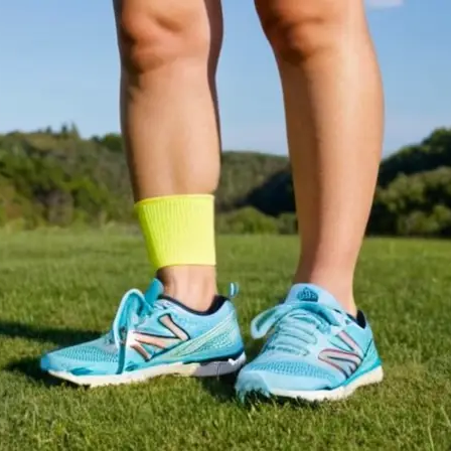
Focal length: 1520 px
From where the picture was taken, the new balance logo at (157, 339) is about 1.867 m away.
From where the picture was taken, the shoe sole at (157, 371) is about 1.860 m away.
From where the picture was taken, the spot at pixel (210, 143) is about 1.977 m away.
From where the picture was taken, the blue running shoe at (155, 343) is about 1.863 m away.
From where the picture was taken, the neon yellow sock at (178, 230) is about 1.951 m away.
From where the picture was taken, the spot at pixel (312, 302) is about 1.842 m away.
